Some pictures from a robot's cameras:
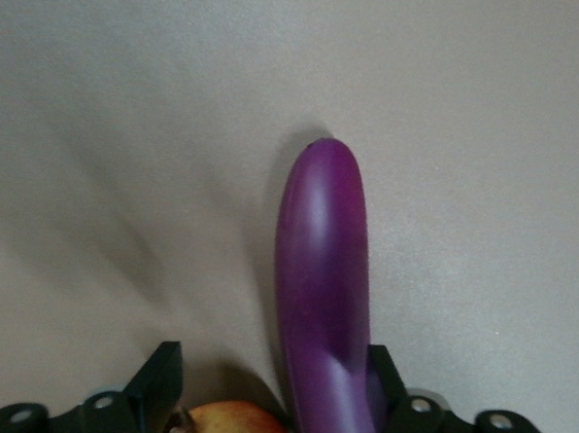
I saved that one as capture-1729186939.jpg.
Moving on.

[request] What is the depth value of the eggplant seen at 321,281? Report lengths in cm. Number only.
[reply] 14.4
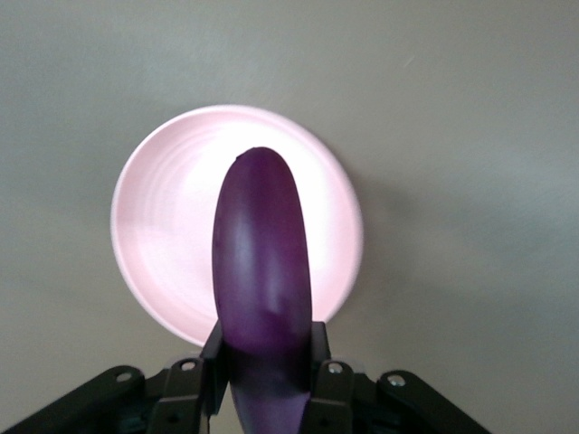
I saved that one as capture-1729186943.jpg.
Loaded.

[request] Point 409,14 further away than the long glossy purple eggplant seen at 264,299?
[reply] yes
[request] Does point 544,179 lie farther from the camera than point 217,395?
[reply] yes
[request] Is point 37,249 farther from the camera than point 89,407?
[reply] yes
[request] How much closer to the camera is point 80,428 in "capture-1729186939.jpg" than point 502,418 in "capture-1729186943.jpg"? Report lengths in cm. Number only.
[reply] 20.0
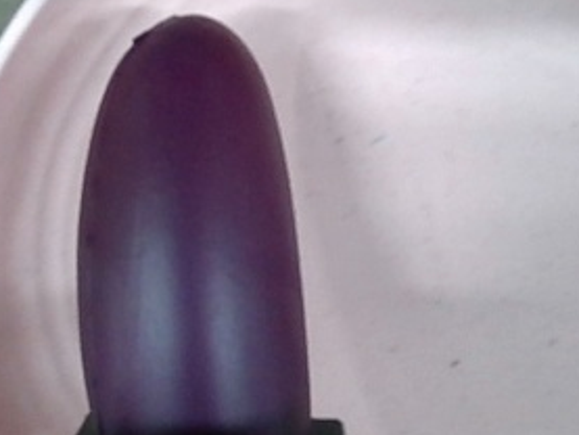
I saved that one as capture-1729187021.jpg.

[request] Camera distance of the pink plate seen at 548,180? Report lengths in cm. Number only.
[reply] 17.1
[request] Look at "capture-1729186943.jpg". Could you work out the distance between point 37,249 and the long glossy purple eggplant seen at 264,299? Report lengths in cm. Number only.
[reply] 30.9
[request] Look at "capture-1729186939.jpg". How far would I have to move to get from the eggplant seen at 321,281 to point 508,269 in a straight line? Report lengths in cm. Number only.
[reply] 10.3
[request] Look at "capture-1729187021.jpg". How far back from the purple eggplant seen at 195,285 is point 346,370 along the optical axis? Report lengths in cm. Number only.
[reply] 6.3
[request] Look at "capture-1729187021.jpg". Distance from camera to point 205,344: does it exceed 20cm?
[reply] no
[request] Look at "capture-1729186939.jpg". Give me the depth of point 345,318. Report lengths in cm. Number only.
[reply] 14.8
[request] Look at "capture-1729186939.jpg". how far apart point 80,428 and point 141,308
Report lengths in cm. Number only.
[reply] 8.8
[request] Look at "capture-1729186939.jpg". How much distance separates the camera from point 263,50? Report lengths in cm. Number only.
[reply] 16.8
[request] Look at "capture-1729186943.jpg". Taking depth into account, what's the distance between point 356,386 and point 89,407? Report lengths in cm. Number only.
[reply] 7.8
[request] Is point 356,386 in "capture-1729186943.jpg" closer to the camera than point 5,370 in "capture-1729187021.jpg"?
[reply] yes
